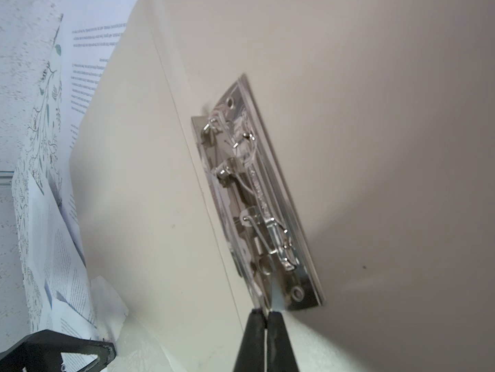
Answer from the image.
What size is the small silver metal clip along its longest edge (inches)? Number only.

3.8

